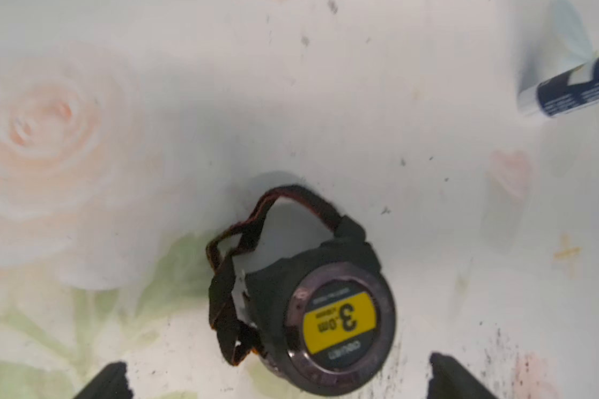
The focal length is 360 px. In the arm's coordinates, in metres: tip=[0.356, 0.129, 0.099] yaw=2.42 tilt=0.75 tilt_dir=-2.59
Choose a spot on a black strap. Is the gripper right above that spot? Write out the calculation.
Black strap: pixel (238, 335)
Going straight down, the gripper lands at: (234, 333)
Error right in the image ≈ 0.003 m
Error up in the image ≈ -0.002 m
Image right, in the arm's axes = (cos(yaw), sin(yaw)) = (cos(2.42), sin(2.42)) = (-0.751, 0.661)
Image up, in the arm's axes = (-sin(yaw), cos(yaw)) = (-0.661, -0.751)
Move = error right · image right + error up · image up = 0.003 · (-0.751, 0.661) + (-0.002) · (-0.661, -0.751) = (-0.001, 0.003) m
Target = tip + move = (0.356, 0.129) + (-0.001, 0.003) = (0.355, 0.132) m
Distance to move = √((-0.001)² + 0.003²) = 0.003 m
Lined up (within 0.02 m)? 0.003 < 0.02, so yes
